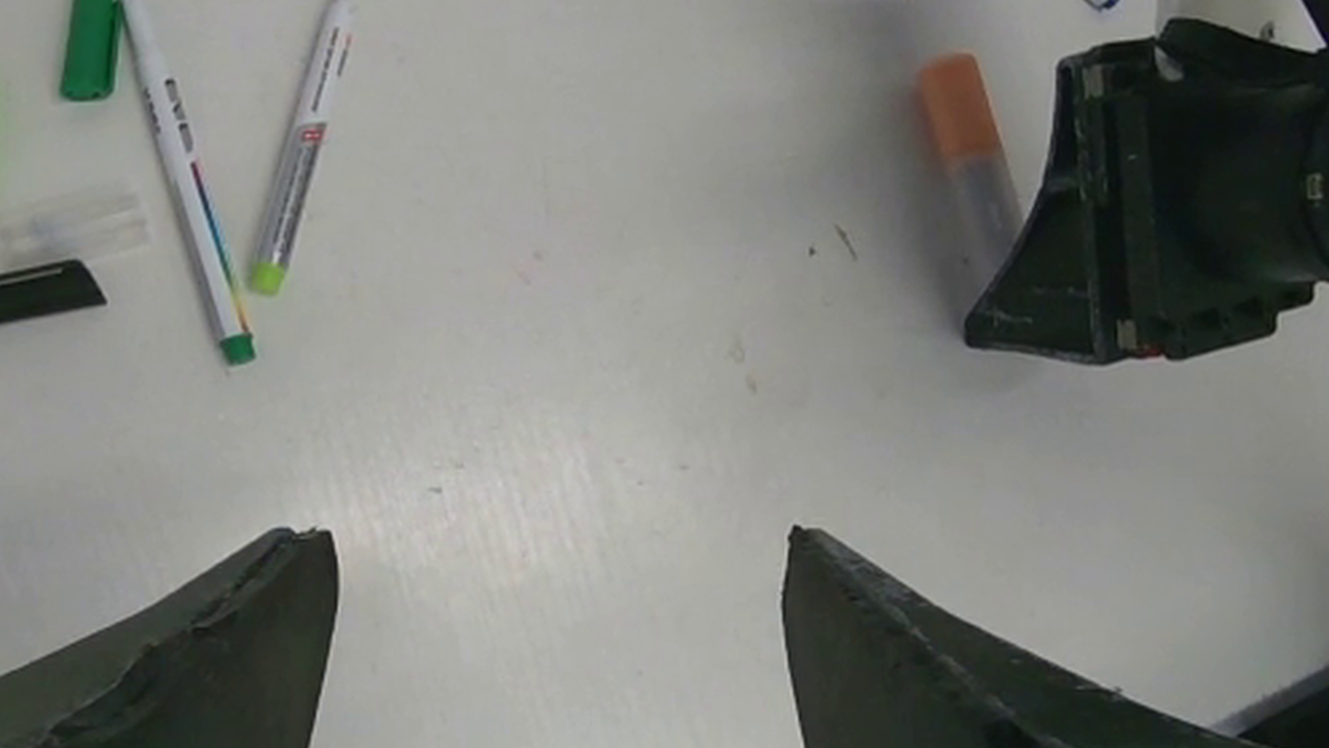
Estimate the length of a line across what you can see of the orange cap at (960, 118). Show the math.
True size ≈ 4.1 cm
Edges: (943, 60), (972, 158)
Size in the image = √((972 − 943)² + (158 − 60)²) = 102 px
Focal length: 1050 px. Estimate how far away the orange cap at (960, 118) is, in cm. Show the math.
Depth = focal length × true size ÷ size in the image = 1050 × 4.1 ÷ 102 = 42.2 cm
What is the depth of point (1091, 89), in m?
0.315
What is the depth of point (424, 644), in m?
0.334
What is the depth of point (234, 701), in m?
0.106
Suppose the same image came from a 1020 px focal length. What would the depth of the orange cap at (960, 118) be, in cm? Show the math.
Depth = focal length × true size ÷ size in the image = 1020 × 4.1 ÷ 102 = 41.0 cm
